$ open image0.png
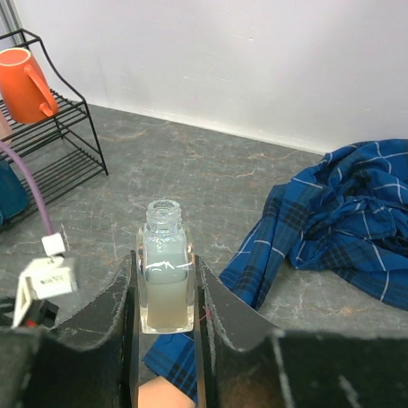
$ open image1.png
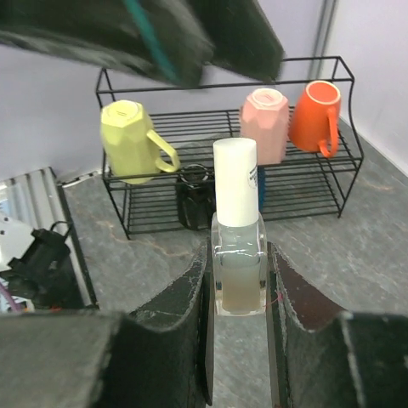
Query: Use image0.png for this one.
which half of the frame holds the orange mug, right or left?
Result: left
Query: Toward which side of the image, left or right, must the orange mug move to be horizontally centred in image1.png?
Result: left
